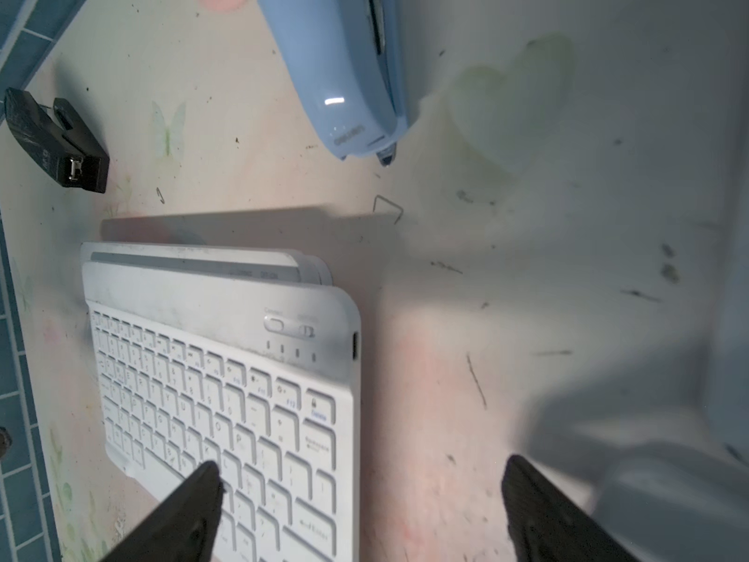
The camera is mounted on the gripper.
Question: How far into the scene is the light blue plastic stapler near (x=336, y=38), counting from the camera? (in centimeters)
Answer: 8.6 cm

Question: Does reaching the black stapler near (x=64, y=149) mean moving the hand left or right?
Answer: left

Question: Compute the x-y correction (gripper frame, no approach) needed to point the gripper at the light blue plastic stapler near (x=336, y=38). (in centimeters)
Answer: 0.6 cm to the left, 10.7 cm up

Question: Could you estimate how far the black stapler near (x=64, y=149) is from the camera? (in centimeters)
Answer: 23.6 cm

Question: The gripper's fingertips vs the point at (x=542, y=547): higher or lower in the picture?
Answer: higher

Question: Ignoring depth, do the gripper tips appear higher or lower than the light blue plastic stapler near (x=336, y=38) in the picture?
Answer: lower

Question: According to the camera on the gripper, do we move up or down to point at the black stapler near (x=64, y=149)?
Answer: up

